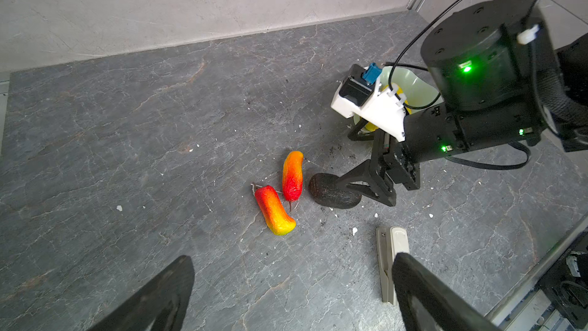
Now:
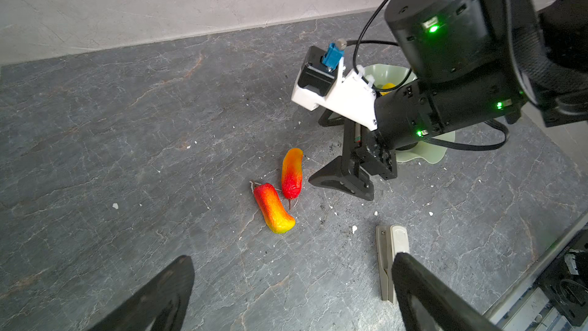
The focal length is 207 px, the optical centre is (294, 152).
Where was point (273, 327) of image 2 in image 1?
[274, 328]
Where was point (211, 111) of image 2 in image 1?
[213, 115]
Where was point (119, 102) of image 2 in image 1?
[123, 107]
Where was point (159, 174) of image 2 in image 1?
[162, 177]
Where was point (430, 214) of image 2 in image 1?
[430, 215]
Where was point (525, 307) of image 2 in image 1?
[527, 309]
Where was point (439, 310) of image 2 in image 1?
on the gripper
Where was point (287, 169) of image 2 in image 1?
[288, 171]
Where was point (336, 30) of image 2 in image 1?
[336, 35]
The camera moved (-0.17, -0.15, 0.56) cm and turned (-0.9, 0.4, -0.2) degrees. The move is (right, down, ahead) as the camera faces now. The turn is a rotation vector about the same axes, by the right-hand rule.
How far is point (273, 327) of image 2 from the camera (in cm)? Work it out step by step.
Match in image 1: (274, 328)
Lens distortion: small, but non-square pixels can throw off triangulation
Depth by eye ~ 28.0 cm
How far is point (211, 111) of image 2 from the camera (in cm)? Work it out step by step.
Match in image 1: (213, 115)
Lens distortion: small
Without the rotation = (213, 115) rotated by (0.9, -0.4, 0.2) degrees = (211, 111)
Shift in x = 211 - 211 = 0 px, too small to triangulate
Depth by eye ~ 40.8 cm
